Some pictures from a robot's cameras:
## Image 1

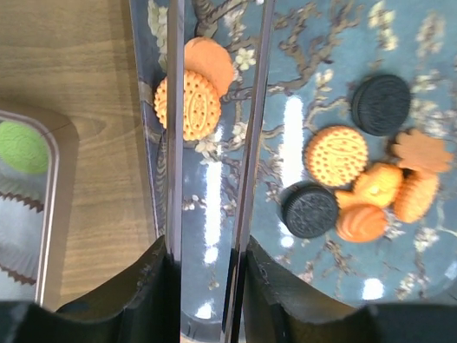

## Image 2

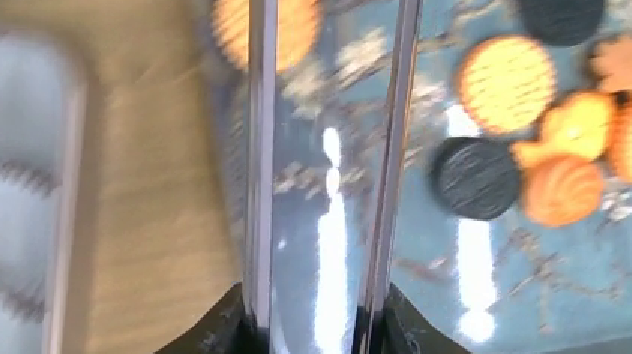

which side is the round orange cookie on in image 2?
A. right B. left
A. right

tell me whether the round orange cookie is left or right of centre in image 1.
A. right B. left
A. right

